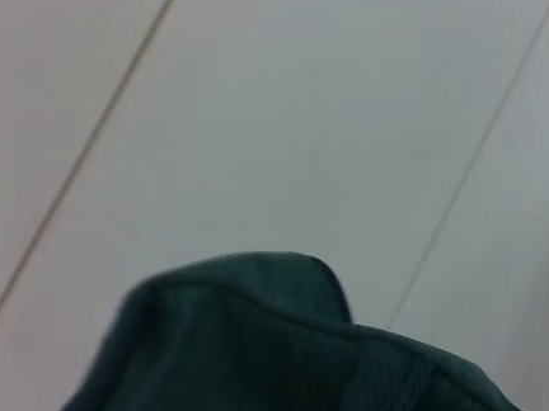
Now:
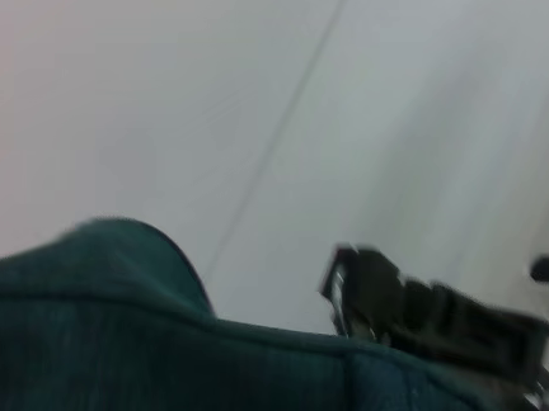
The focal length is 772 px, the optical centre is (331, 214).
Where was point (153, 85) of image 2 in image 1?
[360, 151]
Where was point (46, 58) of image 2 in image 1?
[274, 132]
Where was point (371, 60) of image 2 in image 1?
out of view
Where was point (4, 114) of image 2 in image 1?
[238, 182]
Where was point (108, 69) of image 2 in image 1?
[324, 138]
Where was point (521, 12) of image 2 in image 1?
out of view
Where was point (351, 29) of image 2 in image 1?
[544, 89]
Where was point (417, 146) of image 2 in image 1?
out of view
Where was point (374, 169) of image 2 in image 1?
out of view
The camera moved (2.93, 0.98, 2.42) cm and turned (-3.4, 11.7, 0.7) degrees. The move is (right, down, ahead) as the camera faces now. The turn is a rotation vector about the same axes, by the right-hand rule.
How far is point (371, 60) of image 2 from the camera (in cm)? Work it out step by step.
Same point in image 1: out of view, so can't triangulate
Estimated depth ≈ 82.2 cm
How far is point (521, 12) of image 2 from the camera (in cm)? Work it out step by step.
Same point in image 1: out of view, so can't triangulate
Estimated depth ≈ 114.3 cm
